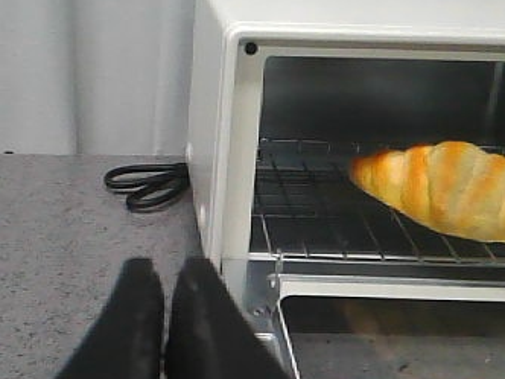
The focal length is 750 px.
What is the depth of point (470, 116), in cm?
68.2
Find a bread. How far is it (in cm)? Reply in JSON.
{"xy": [464, 191], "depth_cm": 46.6}
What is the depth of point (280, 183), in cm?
64.6
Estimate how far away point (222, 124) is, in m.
0.464
